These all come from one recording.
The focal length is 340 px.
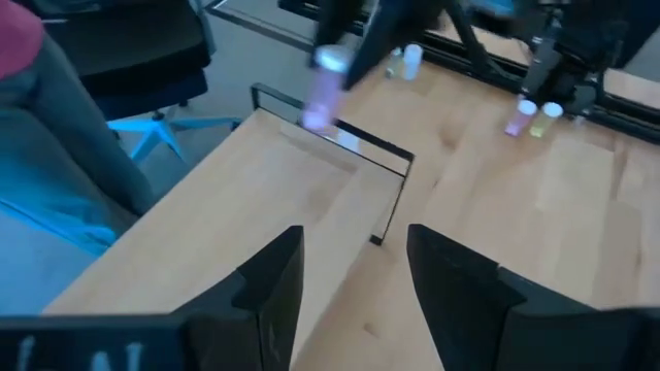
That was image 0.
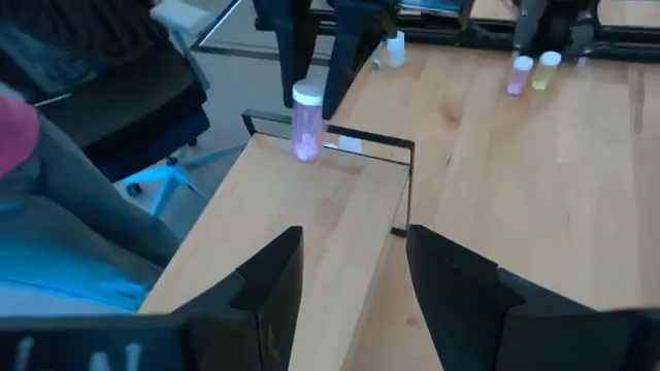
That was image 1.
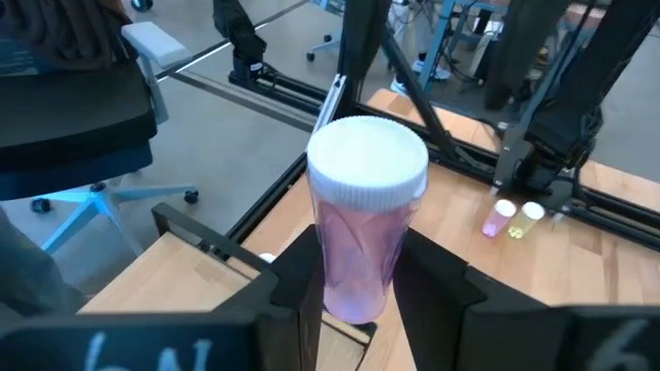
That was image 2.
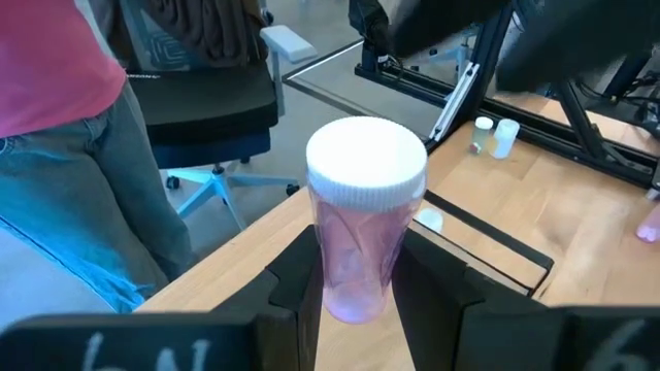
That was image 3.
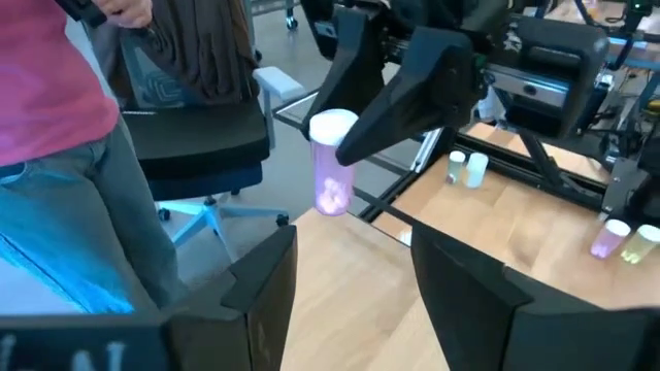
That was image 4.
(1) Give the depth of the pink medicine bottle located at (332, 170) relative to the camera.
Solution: Around 18.5 centimetres.
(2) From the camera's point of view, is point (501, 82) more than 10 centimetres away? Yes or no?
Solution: Yes.
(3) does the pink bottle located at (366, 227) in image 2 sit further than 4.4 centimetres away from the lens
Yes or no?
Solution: Yes.
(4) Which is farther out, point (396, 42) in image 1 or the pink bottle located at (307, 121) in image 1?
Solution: Point (396, 42) in image 1.
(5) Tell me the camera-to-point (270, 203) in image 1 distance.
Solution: Around 35.4 centimetres.
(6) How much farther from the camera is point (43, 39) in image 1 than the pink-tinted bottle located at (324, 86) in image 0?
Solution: 84.9 centimetres.
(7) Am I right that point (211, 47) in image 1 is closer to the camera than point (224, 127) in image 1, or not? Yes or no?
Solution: No.
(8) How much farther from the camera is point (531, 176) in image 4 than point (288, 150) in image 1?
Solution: 24.9 centimetres.
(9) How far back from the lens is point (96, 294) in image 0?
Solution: Around 27.4 centimetres.
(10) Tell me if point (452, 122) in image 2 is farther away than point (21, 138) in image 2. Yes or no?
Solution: No.
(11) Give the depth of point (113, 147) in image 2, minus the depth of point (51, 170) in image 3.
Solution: 30.6 centimetres.
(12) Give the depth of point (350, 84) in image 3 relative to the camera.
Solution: Around 247.0 centimetres.
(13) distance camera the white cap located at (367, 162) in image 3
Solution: Around 6.9 centimetres.
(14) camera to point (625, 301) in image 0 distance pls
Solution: Around 42.5 centimetres.
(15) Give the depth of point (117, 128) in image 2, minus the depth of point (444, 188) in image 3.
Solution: 40.1 centimetres.
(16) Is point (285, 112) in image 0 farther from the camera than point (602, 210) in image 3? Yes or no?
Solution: No.
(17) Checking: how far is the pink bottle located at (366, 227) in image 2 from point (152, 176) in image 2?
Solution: Around 176.8 centimetres.
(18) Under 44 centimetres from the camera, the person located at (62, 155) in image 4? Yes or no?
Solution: No.
